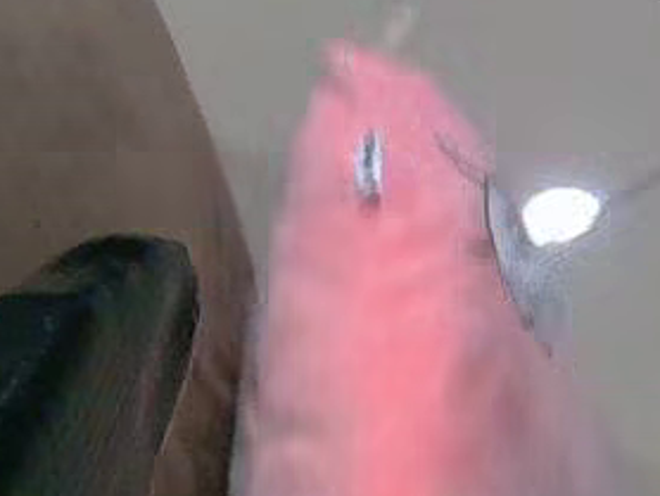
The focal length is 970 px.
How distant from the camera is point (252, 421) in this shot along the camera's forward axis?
1.063ft

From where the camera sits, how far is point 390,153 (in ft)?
1.223

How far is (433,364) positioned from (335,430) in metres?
0.042

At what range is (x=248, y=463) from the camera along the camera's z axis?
0.317 metres

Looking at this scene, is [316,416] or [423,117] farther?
[423,117]

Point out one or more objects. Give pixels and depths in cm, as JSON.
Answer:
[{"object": "pillow", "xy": [421, 430], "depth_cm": 31.5}]

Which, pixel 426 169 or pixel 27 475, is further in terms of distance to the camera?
pixel 426 169

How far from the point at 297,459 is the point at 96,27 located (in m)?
0.216

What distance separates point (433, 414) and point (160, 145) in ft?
0.545

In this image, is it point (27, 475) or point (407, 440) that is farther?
point (407, 440)

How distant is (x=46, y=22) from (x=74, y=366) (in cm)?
35.9

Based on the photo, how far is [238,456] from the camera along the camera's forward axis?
0.324 meters

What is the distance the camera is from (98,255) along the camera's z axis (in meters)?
0.098

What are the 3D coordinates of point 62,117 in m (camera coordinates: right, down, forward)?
(-0.099, -0.049, 0.376)

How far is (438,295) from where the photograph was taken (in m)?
0.345

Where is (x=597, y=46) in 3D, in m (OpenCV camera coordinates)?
(0.241, -0.182, 0.854)

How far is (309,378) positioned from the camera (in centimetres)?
32.0

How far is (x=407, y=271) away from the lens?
34.5 centimetres
